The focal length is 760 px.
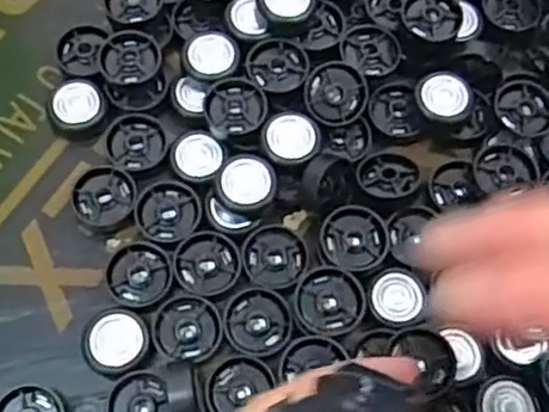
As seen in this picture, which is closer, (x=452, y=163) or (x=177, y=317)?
(x=177, y=317)

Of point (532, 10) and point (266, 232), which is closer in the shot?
point (266, 232)

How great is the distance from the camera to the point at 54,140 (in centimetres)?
30.3

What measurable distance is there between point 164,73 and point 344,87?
0.073 m

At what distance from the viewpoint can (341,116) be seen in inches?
11.72

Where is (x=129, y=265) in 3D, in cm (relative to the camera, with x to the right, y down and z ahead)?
(-5.3, 2.2, 27.8)

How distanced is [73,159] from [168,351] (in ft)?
0.290

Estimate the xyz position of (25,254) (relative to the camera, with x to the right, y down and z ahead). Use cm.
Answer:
(-9.3, 1.8, 28.5)

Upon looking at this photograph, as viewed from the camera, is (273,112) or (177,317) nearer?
(177,317)

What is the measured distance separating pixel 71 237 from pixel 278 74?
102mm

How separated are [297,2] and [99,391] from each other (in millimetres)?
165

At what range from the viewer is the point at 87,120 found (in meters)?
0.301

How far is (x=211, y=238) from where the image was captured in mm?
283

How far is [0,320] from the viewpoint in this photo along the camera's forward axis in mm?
276

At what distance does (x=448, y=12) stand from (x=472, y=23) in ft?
0.048

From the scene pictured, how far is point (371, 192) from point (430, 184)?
0.025 m

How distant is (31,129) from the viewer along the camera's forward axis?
0.304 metres

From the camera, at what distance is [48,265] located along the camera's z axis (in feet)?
0.931

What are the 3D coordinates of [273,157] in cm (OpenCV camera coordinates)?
(0.0, -1.9, 28.9)

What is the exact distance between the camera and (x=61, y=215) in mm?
291

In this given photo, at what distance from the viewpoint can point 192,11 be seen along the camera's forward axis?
12.66 inches
